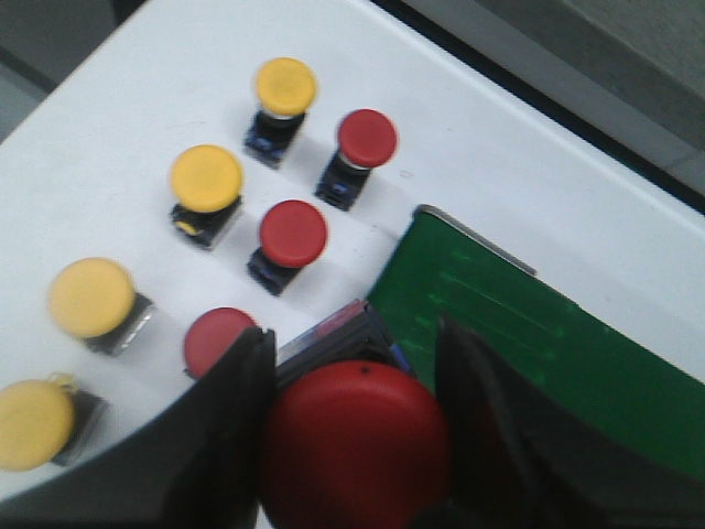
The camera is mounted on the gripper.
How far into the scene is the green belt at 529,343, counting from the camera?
Approximately 31.0 cm.
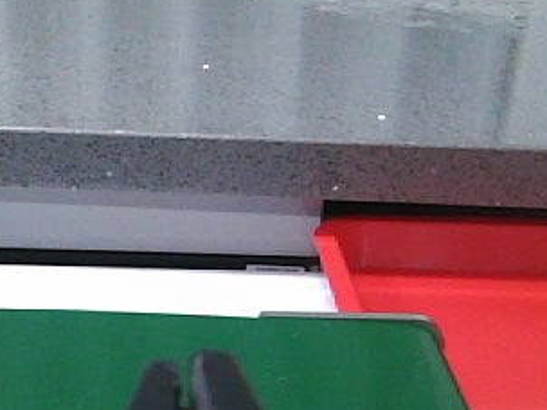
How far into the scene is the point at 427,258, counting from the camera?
Approximately 57.1 cm.
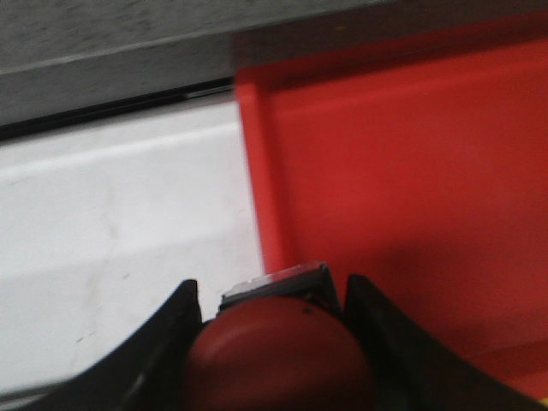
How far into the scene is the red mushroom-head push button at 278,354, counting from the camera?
Approximately 8.1 cm.
